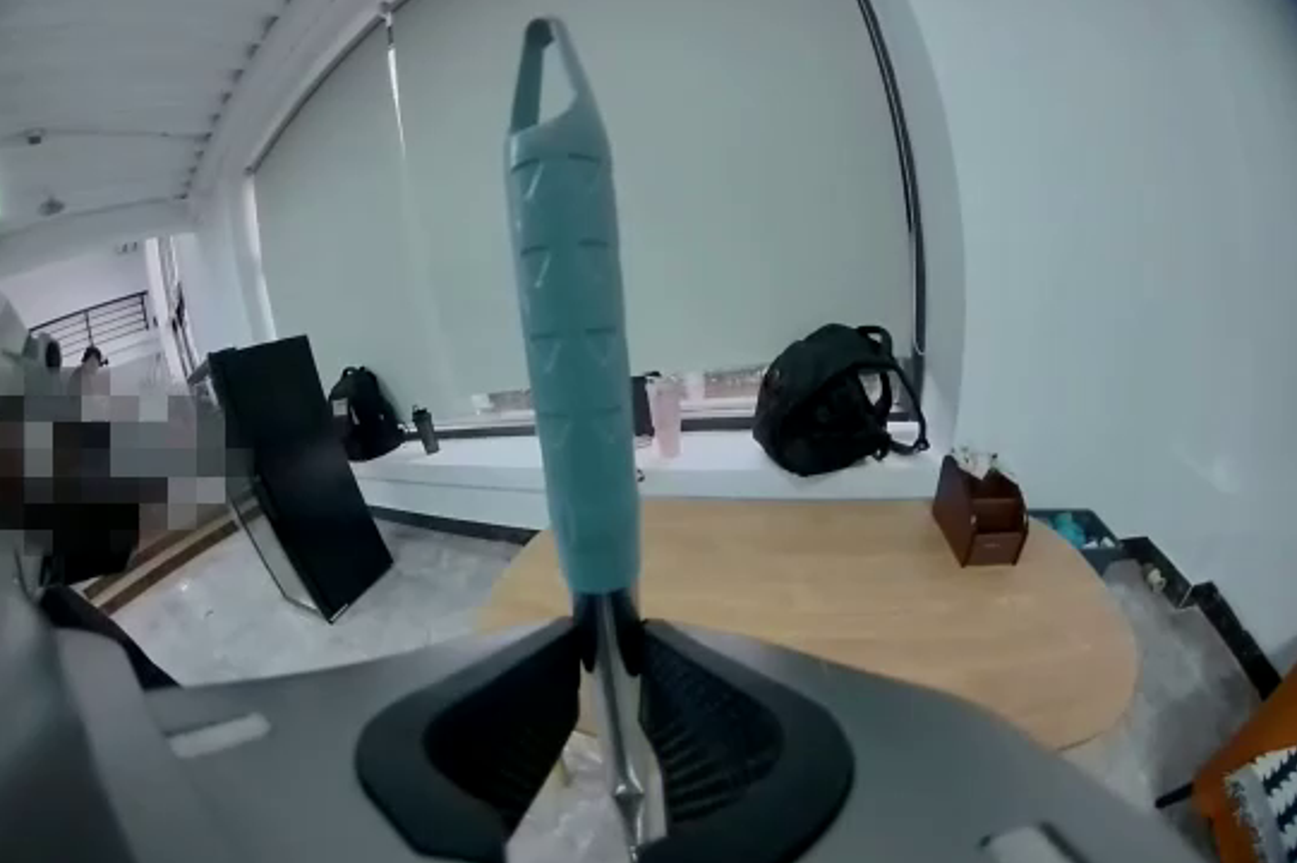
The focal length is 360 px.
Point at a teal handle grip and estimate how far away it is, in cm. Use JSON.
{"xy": [562, 195], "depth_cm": 6.4}
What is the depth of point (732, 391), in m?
1.34
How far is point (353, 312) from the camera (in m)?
1.60
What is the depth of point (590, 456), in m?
0.08
